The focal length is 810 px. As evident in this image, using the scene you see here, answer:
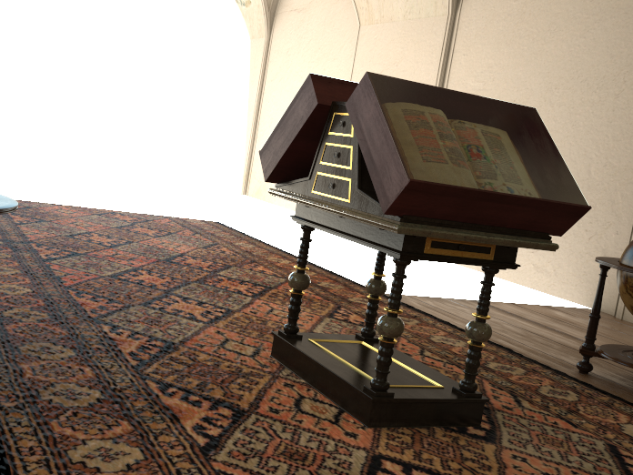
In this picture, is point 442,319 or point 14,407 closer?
point 14,407

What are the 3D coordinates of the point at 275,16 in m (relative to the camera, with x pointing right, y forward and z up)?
(-1.08, 20.86, 5.73)

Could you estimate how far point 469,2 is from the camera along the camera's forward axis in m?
13.8

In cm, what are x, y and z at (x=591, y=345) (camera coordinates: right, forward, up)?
(231, 691, -91)

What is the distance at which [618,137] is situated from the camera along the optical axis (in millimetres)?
10809

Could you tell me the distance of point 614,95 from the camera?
10935mm

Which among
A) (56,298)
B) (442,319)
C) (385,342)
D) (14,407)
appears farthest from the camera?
(442,319)

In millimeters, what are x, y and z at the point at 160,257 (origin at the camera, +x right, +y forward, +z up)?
(-1769, 9077, -222)

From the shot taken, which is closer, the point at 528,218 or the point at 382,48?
the point at 528,218

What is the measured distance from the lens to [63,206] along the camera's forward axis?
12.3 metres

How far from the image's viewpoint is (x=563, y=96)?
11739mm

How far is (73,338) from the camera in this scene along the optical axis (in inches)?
207

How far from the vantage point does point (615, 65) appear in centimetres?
1097

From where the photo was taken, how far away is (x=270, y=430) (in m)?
4.20

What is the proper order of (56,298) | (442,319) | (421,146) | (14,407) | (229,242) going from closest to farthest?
(14,407)
(421,146)
(56,298)
(442,319)
(229,242)

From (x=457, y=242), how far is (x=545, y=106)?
8.14 metres

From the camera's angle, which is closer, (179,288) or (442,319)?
(179,288)

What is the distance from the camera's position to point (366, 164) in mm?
4396

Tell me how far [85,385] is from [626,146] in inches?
334

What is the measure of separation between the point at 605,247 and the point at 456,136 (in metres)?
7.09

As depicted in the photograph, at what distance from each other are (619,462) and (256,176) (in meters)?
16.8

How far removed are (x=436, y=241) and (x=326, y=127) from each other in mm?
1057

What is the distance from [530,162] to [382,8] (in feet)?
39.4
